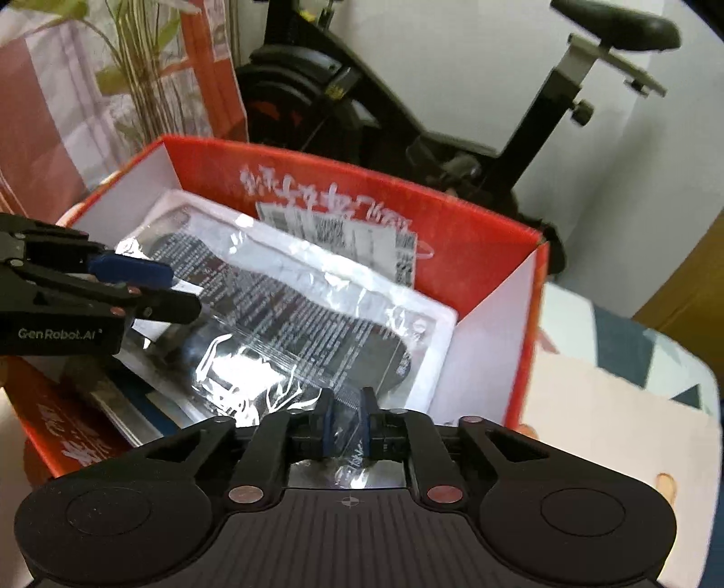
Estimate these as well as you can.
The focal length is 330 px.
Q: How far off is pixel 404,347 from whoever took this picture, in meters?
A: 0.204 meters
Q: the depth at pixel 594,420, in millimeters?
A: 227 millimeters
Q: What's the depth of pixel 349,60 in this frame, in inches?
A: 21.8 inches
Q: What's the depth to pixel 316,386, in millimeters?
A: 178 millimeters
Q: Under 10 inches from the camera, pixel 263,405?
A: yep
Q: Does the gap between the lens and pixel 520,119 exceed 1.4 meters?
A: nope
